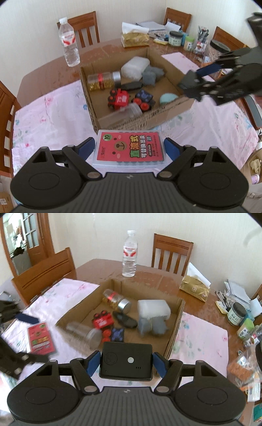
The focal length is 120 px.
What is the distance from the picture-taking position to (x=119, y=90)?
30.0 cm

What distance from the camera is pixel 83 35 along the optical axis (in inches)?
39.06

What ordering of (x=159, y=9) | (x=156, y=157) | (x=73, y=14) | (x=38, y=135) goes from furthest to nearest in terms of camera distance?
(x=159, y=9) → (x=73, y=14) → (x=38, y=135) → (x=156, y=157)

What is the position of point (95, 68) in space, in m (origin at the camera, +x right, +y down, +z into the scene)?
(-0.111, -0.134, 0.364)

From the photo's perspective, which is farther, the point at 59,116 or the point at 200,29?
the point at 200,29

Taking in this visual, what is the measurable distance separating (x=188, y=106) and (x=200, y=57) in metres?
0.403

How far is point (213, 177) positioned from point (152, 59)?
418 millimetres

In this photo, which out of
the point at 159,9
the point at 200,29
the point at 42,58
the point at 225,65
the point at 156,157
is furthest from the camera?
the point at 159,9

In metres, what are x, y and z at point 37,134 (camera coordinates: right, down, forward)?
(-0.268, 0.069, 0.273)

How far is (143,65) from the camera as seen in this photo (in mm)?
353

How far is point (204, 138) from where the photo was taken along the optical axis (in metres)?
0.264

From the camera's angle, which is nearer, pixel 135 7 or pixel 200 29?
pixel 200 29

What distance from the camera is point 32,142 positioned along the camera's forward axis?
25.8cm

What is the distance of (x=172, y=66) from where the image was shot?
0.322 m

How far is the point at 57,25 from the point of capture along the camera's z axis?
79.7cm

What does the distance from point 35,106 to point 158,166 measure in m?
0.420

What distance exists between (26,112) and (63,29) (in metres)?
0.337

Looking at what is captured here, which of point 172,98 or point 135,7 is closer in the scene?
point 172,98

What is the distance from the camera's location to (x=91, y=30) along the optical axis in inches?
38.92

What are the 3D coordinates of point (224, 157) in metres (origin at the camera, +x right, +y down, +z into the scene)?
(0.071, 0.036, 0.066)

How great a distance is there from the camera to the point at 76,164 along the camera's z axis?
0.223ft

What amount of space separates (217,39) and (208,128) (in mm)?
1052

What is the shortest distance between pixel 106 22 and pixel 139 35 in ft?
2.716
